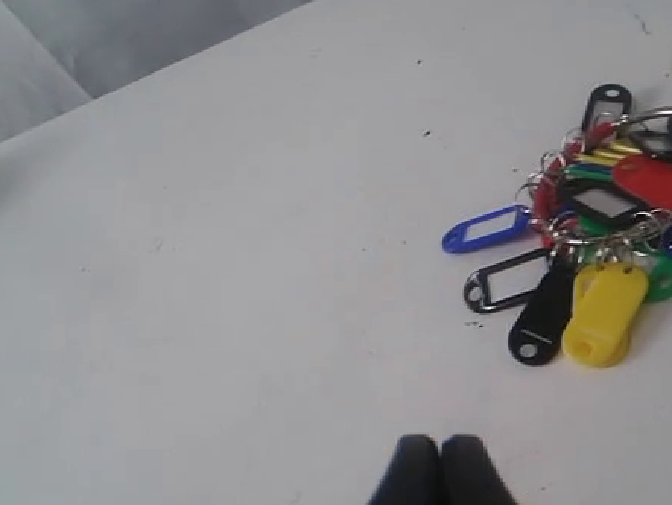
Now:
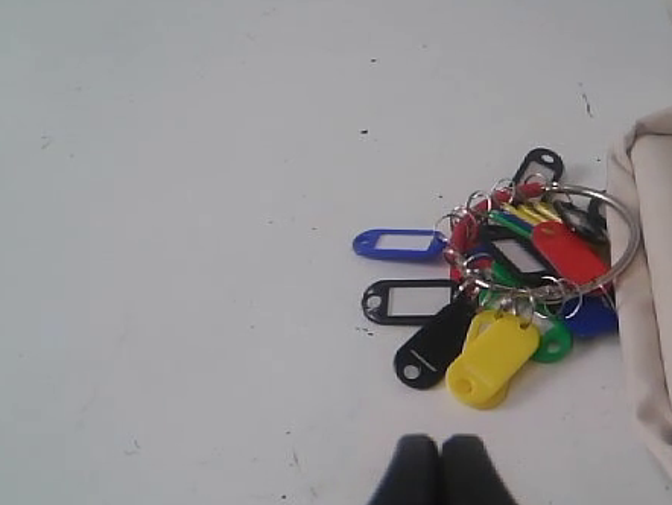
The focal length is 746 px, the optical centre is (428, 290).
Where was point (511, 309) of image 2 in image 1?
[611, 257]
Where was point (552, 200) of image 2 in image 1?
[627, 133]
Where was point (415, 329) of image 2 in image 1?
[521, 307]
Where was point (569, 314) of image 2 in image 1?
[671, 243]
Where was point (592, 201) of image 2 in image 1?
[669, 120]
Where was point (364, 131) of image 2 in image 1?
[426, 134]
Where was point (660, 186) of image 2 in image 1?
out of view
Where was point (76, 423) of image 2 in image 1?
[240, 483]
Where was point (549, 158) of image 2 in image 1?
[614, 92]
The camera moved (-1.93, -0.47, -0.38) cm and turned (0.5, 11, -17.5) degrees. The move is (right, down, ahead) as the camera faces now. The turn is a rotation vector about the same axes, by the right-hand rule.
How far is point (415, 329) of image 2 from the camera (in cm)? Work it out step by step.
In image 1: (521, 307)
Lens distortion: small
Without the rotation = (521, 307) rotated by (-0.5, -11, 17.5) degrees = (369, 319)
Parallax in x = 369 - 415 = -46 px
Pixels from centre = 369 - 428 = -59 px
Depth = (focal length * move right - pixels from centre * move ahead) / parallax = (746 * (-1.93) - (-59) * (-0.38)) / (-46) = (-1439.78 - 22.42) / (-46) = -1462.2 / (-46) = 31.8 cm
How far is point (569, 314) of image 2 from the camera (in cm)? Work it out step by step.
In image 1: (671, 243)
Lens distortion: small
Without the rotation = (671, 243) rotated by (-0.5, -11, 17.5) degrees = (524, 302)
Parallax in x = 524 - 569 = -45 px
Pixels from centre = 524 - 428 = 96 px
Depth = (focal length * move right - pixels from centre * move ahead) / parallax = (746 * (-1.93) - 96 * (-0.38)) / (-45) = (-1439.78 - (-36.48)) / (-45) = -1403.3 / (-45) = 31.2 cm
